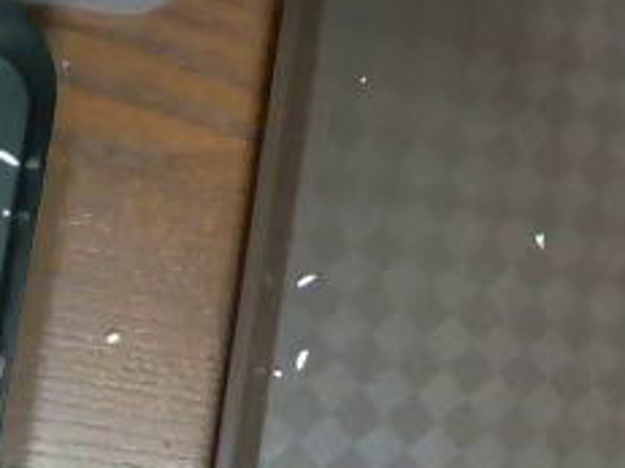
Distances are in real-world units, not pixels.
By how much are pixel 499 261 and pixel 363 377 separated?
0.189 feet

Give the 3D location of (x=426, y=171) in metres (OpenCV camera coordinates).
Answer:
(0.036, -0.020, 0.279)

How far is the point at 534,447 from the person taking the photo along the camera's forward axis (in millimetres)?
290

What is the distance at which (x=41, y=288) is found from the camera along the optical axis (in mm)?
256

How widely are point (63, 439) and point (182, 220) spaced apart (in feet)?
0.239

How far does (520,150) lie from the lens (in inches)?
11.28

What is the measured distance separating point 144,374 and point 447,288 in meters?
0.098

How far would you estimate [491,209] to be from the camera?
28.5 centimetres

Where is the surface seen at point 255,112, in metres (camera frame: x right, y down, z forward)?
(-0.018, -0.037, 0.268)

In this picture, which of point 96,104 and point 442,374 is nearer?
point 96,104

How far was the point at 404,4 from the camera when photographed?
0.906ft

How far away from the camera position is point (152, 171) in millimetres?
262

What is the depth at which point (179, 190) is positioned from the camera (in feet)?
0.865

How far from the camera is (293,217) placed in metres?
0.270

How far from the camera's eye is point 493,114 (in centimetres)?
28.4

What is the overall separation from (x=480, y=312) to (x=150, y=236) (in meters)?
0.107

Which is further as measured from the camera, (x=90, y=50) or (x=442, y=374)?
(x=442, y=374)

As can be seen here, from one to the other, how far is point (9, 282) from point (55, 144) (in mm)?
42

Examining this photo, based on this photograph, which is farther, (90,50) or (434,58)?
(434,58)

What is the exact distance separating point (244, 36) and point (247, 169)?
4.1cm

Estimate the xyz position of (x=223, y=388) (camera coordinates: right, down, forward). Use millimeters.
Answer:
(-27, 46, 268)
